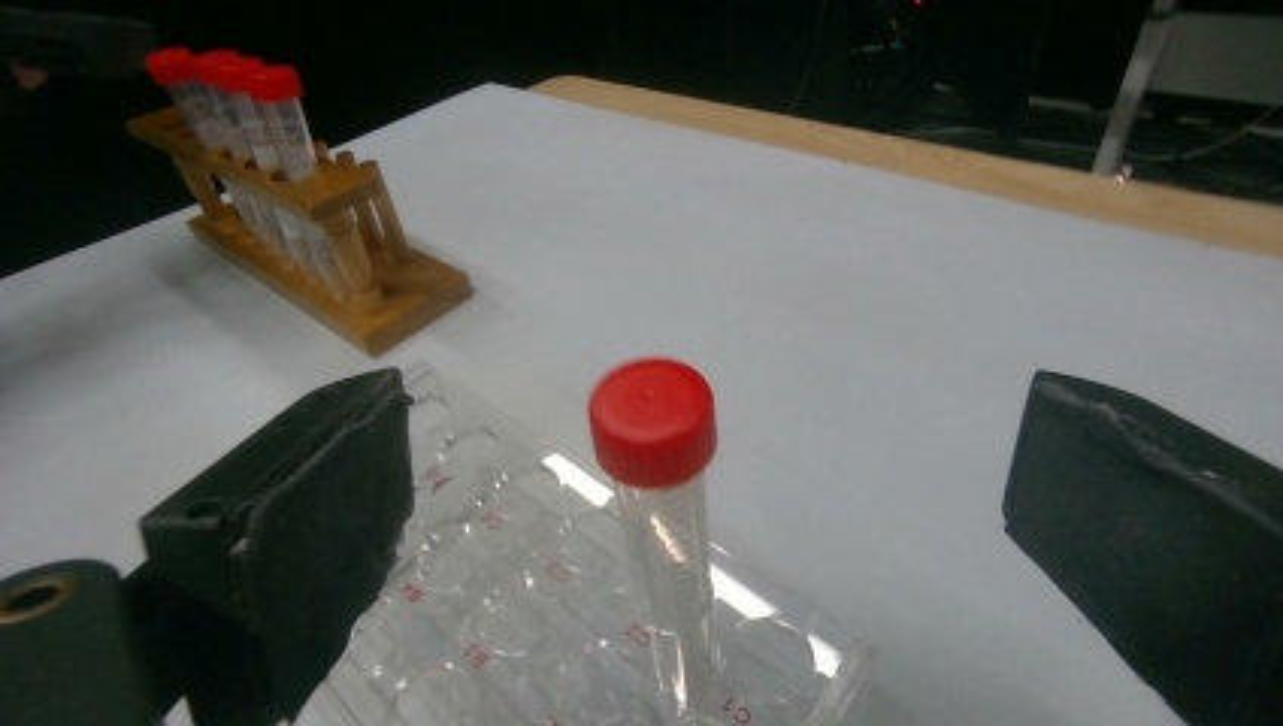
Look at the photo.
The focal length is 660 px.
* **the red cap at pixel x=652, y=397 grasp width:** 1.9 cm.
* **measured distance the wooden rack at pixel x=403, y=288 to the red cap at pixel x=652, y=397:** 28.4 cm.
